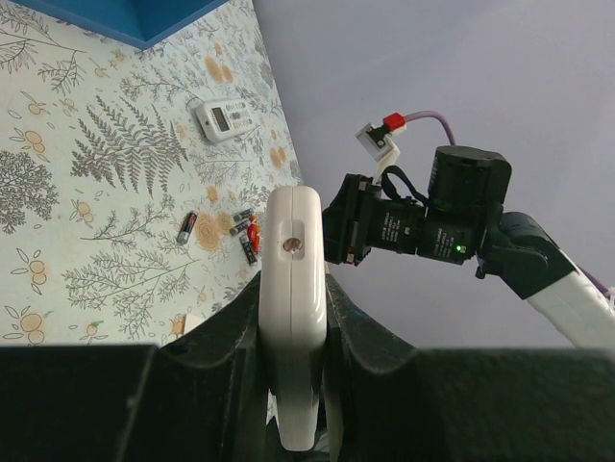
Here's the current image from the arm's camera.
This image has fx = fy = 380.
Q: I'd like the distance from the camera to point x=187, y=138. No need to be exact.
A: 44 cm
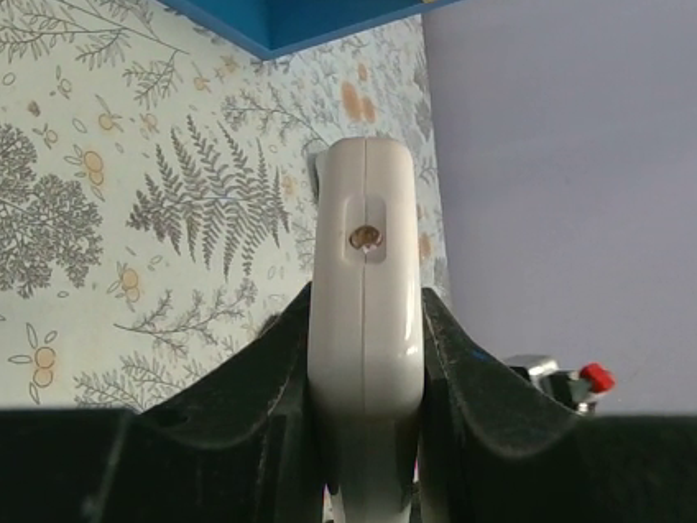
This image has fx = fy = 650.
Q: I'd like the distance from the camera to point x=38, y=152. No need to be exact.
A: 29 cm
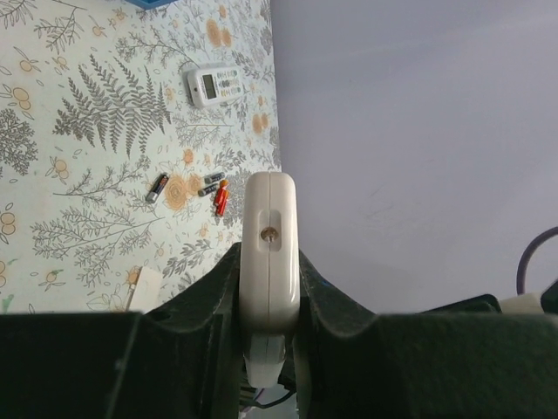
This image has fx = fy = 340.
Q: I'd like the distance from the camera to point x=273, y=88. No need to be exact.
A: 73 cm
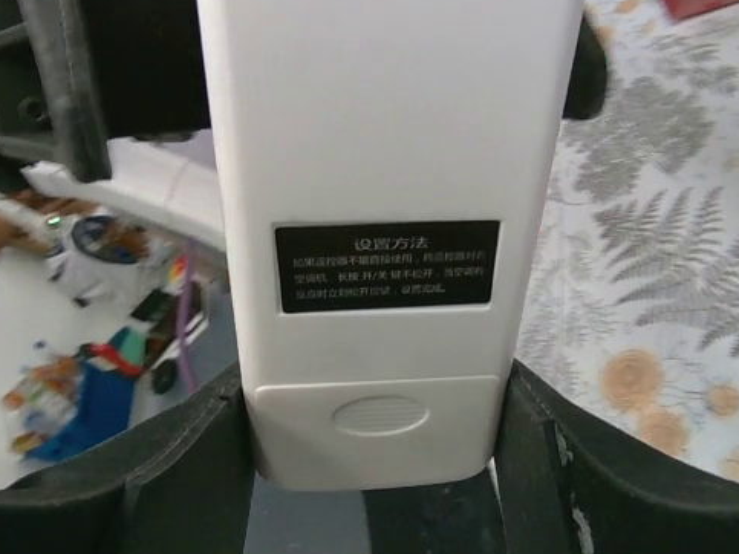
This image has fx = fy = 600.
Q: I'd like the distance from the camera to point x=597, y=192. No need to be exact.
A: 46 cm
